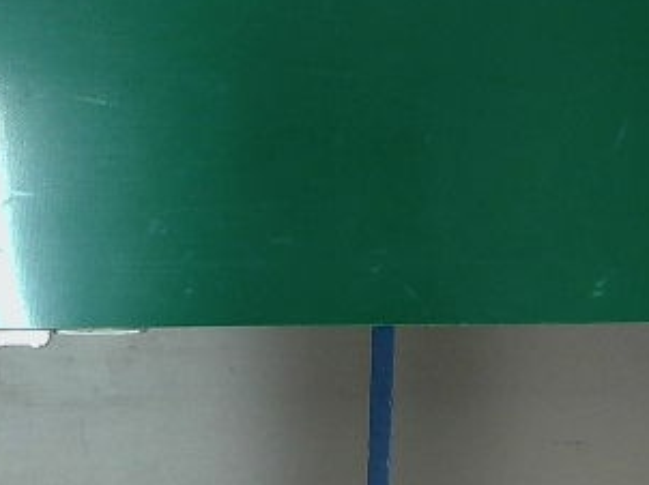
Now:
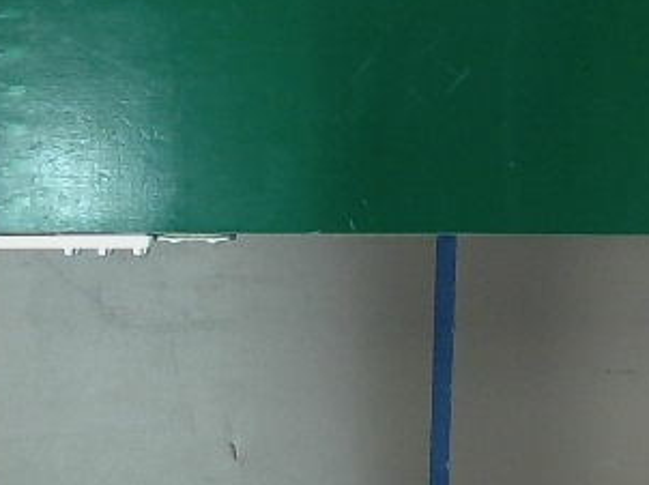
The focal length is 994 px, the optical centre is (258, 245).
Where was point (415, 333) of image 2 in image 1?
[350, 407]
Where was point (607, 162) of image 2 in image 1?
[562, 245]
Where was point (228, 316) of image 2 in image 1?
[144, 392]
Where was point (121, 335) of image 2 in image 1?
[23, 415]
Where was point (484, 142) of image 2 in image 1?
[427, 224]
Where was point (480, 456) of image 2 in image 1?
out of view
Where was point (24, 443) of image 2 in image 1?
out of view
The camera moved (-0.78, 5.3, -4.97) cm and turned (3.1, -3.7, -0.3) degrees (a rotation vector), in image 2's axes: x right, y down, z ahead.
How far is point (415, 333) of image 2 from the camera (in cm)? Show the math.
In image 1: (350, 407)
Lens distortion: small
Without the rotation = (350, 407) rotated by (-3.1, 3.7, 0.3) degrees = (416, 465)
Parallax in y = 465 − 333 = 132 px
Pixels from centre = 465 − 245 = 220 px
Depth = (focal length × move down − pixels from centre × move ahead) ÷ parallax = (994 × 5.3 − 220 × (-4.97)) ÷ 132 = (5268.2 − (-1093.4)) ÷ 132 = 6361.6 ÷ 132 = 48.2 cm
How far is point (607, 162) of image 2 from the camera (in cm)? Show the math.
In image 1: (562, 245)
Lens distortion: small
Without the rotation = (562, 245) rotated by (-3.1, 3.7, 0.3) degrees = (634, 301)
Parallax in y = 301 − 162 = 139 px
Pixels from centre = 301 − 245 = 56 px
Depth = (focal length × move down − pixels from centre × move ahead) ÷ parallax = (994 × 5.3 − 56 × (-4.97)) ÷ 139 = (5268.2 − (-278.32)) ÷ 139 = 5546.52 ÷ 139 = 39.9 cm
